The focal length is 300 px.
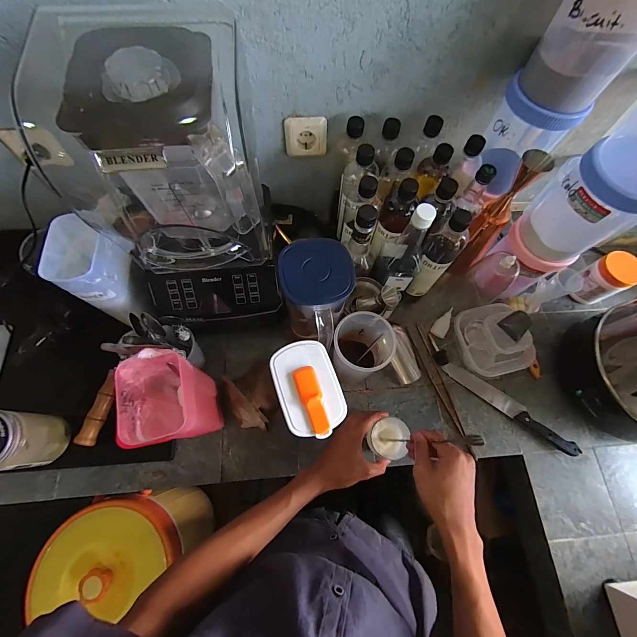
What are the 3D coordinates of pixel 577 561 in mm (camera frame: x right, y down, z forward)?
(468, 438, 550)

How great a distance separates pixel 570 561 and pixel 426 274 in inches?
22.88

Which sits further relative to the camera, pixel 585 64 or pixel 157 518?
pixel 157 518

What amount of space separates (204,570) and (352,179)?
64.4 cm

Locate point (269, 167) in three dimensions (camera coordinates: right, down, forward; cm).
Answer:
(-10.3, -32.1, 64.6)

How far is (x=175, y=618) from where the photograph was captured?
0.348 meters

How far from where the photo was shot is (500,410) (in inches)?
24.88

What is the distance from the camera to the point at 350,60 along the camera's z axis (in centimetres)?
48.2

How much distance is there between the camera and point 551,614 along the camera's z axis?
0.555m

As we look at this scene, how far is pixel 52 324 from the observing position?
62.4 centimetres

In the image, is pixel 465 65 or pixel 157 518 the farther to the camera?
pixel 157 518

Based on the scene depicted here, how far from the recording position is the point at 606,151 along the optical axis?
44.0 cm

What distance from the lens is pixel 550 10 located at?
434 mm

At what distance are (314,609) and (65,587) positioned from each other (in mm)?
627

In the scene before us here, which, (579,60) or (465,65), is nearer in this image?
(579,60)

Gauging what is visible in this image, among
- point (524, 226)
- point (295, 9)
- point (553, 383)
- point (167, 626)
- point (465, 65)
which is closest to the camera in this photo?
point (167, 626)

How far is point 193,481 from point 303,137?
2.279 feet

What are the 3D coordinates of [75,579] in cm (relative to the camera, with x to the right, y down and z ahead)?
(-51.2, 54.9, 64.1)

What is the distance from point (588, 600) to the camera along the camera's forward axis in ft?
1.739

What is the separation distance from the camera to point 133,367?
44.9 centimetres

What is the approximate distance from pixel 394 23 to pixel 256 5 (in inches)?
7.73

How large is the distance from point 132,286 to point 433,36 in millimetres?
647

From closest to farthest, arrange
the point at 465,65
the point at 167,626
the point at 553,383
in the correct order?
the point at 167,626 < the point at 465,65 < the point at 553,383
